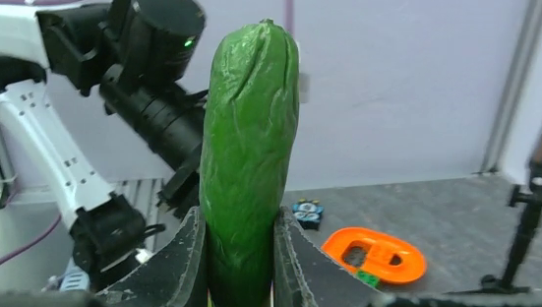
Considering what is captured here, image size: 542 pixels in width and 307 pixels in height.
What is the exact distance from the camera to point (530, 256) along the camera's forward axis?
67.9 cm

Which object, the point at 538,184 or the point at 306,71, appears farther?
the point at 306,71

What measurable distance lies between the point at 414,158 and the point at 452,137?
3.56 inches

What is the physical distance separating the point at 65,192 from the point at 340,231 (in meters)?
0.408

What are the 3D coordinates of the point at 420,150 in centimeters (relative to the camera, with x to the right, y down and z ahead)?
(31.9, -0.7, 93.1)

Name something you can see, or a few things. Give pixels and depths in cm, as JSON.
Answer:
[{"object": "long green vegetable", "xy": [251, 106], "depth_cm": 11.4}]

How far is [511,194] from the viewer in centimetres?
47.1

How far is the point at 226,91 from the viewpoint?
115mm

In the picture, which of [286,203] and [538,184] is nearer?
[538,184]

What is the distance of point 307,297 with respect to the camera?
0.242ft

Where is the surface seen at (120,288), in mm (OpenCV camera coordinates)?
(-28, 25, 77)

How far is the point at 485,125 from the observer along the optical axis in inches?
36.53

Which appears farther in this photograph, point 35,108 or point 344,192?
point 344,192

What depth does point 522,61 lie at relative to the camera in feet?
2.776

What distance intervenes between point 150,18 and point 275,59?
20.6 centimetres

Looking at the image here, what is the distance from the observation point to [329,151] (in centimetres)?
89.7

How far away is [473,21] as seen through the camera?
2.670 ft

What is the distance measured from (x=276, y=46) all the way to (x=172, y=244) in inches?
2.29
